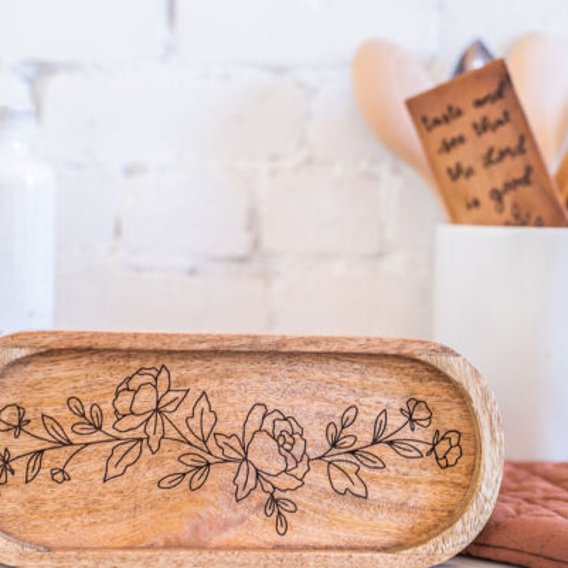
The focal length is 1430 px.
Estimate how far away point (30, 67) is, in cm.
107.0
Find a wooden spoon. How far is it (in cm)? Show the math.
Position in the image: (388, 98)
Edge pixels: (371, 40), (441, 200)
Size in the image = √((441 − 371)² + (200 − 40)²) = 175 px
True size ≈ 12.7 cm
Depth = focal length × true size / size in the image = 1430 × 12.7 / 175 = 103.8 cm
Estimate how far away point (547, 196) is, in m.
0.939
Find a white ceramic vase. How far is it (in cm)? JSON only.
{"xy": [9, 216], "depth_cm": 95.1}
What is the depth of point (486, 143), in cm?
94.3
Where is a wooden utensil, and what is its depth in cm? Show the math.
Position in the image: (485, 152)
Edge pixels: (444, 84), (534, 225)
Size in the image = √((534 − 444)² + (225 − 84)²) = 167 px
True size ≈ 11.1 cm
Depth = focal length × true size / size in the image = 1430 × 11.1 / 167 = 95.0 cm
